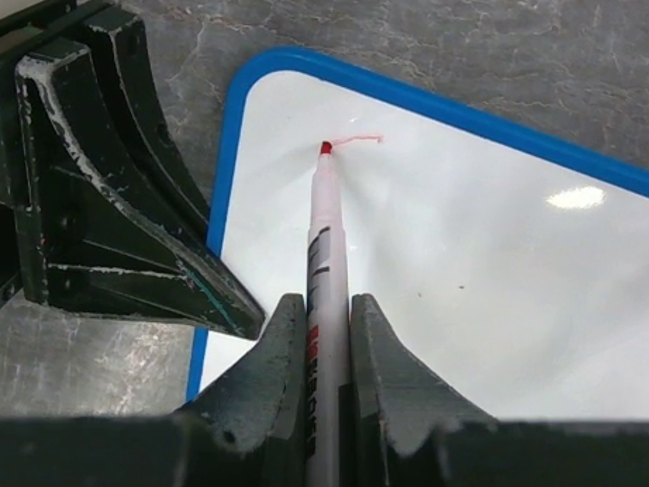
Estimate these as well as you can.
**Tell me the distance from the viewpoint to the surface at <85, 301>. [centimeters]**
Around 22.9 centimeters

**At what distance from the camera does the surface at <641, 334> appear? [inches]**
Around 7.8 inches

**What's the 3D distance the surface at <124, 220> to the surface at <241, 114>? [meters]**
Around 0.062 meters

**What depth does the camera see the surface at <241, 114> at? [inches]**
Around 7.1 inches

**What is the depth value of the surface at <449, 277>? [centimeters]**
Around 20.1 centimeters

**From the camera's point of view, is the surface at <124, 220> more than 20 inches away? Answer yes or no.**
No

